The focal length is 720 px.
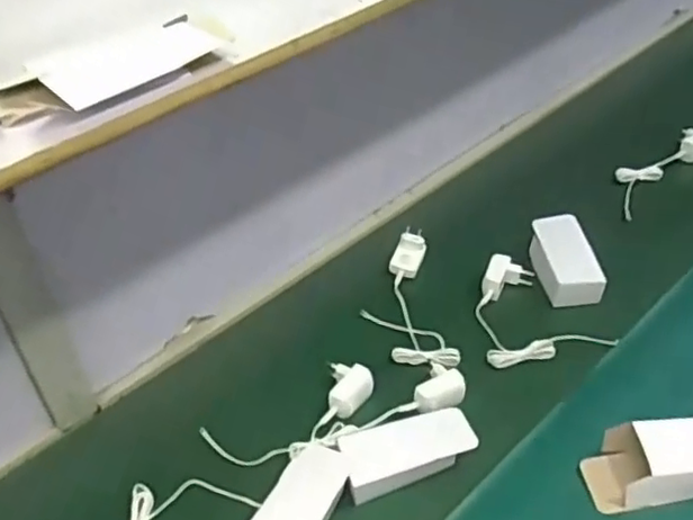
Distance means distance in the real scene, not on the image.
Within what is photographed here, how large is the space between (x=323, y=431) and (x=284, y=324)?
7.57 inches

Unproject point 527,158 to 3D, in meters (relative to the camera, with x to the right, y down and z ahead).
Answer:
(0.320, -0.180, 1.268)

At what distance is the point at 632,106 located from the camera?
1.330 meters

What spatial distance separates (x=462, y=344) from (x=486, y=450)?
0.155 m

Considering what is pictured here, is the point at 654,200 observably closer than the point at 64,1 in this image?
No

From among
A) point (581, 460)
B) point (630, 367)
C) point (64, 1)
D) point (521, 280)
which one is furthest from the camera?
point (521, 280)

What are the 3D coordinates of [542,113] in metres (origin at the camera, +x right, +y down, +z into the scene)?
(0.373, -0.279, 1.360)

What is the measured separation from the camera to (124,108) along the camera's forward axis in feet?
1.735

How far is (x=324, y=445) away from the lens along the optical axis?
79.8 cm

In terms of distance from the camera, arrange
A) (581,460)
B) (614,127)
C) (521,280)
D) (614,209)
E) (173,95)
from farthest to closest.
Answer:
(614,127) > (614,209) > (521,280) > (581,460) > (173,95)

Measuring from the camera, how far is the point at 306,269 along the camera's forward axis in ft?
3.440

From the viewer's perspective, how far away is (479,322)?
37.44 inches

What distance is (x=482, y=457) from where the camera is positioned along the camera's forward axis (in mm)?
809

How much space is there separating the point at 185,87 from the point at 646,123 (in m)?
0.991

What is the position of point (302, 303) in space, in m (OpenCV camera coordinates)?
(-0.062, 0.060, 0.992)

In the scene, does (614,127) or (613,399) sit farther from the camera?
(614,127)

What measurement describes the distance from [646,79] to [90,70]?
3.841 feet

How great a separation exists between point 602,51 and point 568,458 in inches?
37.62

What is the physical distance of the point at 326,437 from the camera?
2.678 feet

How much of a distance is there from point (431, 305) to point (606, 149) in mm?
500

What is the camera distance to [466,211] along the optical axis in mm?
1144

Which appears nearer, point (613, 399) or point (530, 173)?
point (613, 399)

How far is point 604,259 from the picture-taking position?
104.3cm
